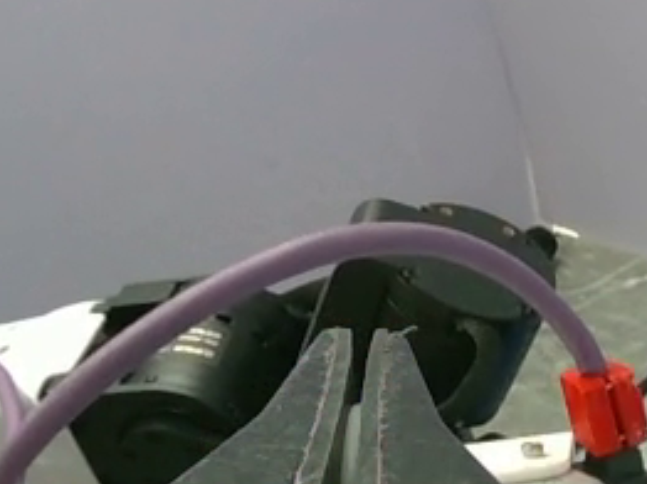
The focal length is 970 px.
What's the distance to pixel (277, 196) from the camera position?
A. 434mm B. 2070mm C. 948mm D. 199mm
C
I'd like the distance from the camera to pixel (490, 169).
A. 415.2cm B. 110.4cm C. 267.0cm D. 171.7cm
B
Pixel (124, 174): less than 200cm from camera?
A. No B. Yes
B
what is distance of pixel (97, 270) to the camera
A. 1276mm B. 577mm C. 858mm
C
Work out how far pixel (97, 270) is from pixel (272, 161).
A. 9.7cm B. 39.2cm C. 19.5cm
C
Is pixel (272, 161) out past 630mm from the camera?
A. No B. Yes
B
